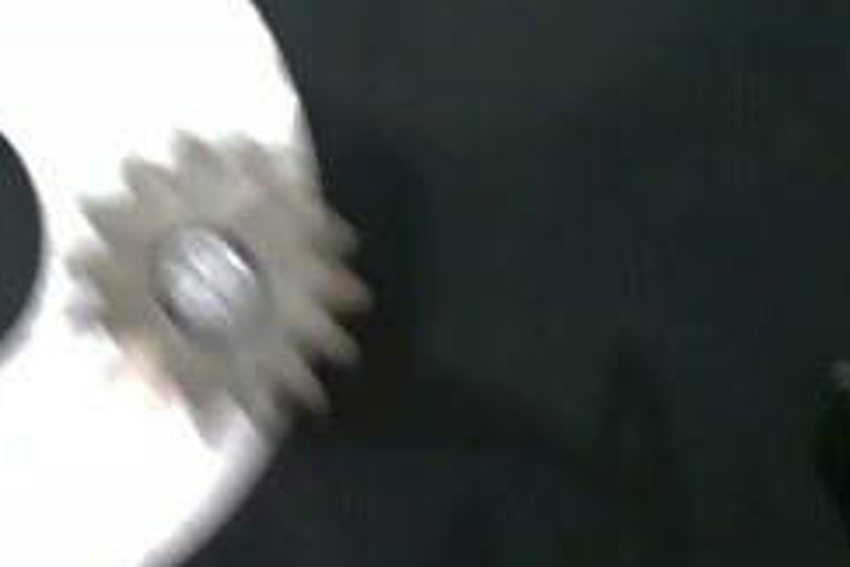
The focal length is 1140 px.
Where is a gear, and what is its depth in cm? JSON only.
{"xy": [222, 278], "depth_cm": 16.3}
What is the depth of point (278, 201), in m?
0.168
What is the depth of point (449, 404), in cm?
19.8
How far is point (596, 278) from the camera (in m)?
0.192
